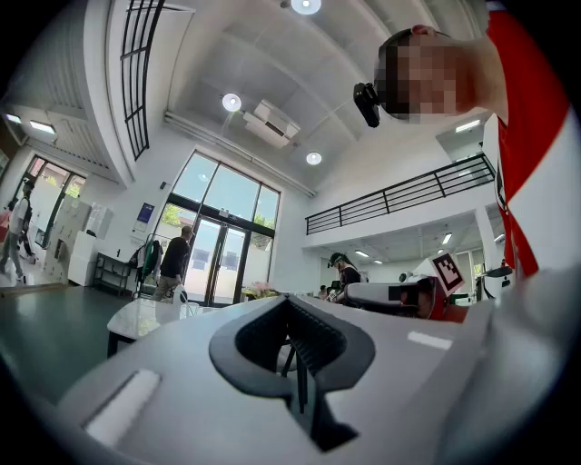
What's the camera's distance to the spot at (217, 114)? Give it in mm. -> 3432
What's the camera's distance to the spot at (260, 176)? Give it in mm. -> 4667
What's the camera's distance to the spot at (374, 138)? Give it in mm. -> 3968
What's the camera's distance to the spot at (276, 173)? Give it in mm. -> 4810
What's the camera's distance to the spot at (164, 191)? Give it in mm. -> 2642
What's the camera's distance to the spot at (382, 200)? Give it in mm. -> 3495
